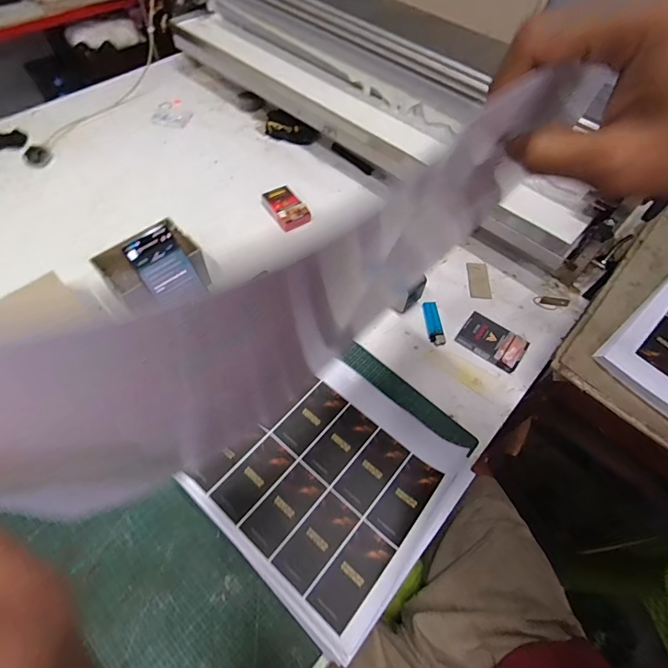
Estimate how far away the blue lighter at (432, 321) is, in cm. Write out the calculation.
Endpoints: (427, 301), (439, 346)
Physical size ≈ 7.8 cm
Apparent size = √((439 − 427)² + (346 − 301)²) = 47 px
Focal length ≈ 390 px
Depth = focal length × physical size / apparent size = 390 × 7.8 / 47 = 64.7 cm
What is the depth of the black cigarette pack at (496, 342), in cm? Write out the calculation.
Endpoints: (463, 324), (521, 359)
Physical size ≈ 11.1 cm
Apparent size = √((521 − 463)² + (359 − 324)²) = 68 px
Depth = focal length × physical size / apparent size = 390 × 11.1 / 68 = 63.7 cm
